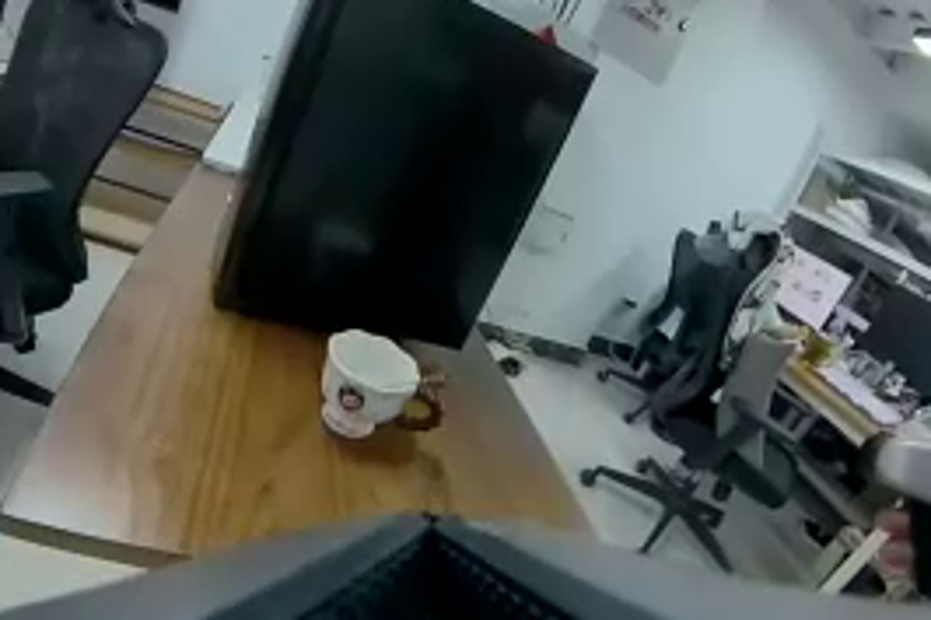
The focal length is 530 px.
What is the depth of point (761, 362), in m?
1.487
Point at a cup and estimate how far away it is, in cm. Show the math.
Pixel: (351, 411)
Opposite edges: (323, 383), (425, 383)
Span in the image = 425 - 323 = 102 px
Real span ≈ 10.7 cm
Distance from the camera = focal length · real span / span in the image = 530 · 10.7 / 102 = 55.6 cm
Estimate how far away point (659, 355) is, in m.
2.594
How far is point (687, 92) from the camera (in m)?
2.435
